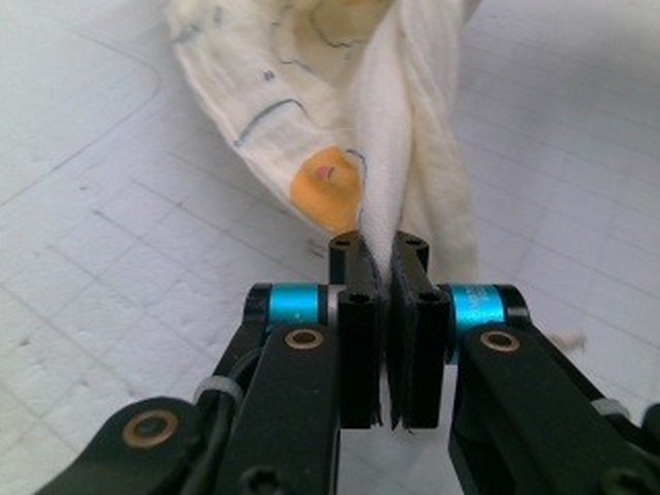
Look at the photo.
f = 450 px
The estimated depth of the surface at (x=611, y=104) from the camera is 22.1 centimeters.
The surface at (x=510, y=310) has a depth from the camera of 8.1 centimeters.
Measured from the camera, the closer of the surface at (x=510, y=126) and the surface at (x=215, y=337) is the surface at (x=215, y=337).
